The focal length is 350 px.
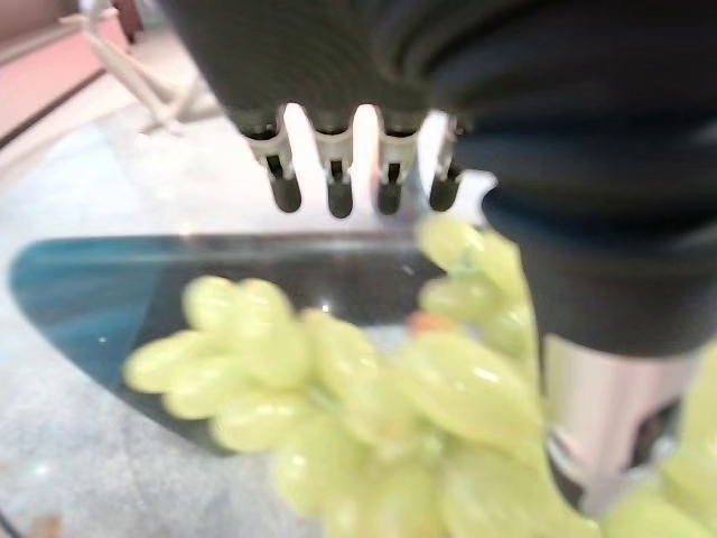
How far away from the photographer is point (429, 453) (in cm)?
9.8

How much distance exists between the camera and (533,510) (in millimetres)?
85

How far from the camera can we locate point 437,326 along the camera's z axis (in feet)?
0.426

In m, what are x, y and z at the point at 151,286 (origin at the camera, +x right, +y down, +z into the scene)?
(-0.131, -0.001, 0.217)

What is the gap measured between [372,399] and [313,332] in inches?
1.42

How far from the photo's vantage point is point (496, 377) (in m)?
0.090

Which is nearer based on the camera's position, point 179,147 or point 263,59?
point 263,59

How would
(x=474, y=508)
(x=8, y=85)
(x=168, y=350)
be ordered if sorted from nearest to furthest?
(x=474, y=508), (x=168, y=350), (x=8, y=85)

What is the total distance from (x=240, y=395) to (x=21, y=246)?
0.770 ft

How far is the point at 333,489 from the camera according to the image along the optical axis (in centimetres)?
10.0

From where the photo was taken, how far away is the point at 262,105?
82mm

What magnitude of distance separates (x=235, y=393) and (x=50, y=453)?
0.564m

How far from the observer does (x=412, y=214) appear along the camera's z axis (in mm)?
252

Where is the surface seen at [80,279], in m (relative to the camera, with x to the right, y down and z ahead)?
(-0.181, -0.005, 0.223)

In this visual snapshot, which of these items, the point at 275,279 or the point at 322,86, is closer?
the point at 322,86

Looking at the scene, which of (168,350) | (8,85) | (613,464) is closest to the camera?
(613,464)

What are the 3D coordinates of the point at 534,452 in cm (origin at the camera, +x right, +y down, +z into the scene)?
(4.3, 4.1, 8.7)

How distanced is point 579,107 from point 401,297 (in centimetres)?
16.6

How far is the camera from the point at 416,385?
0.310ft

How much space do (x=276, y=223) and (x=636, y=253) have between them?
0.230m

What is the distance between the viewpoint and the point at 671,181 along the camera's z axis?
4.2cm

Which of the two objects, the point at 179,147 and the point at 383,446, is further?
the point at 179,147
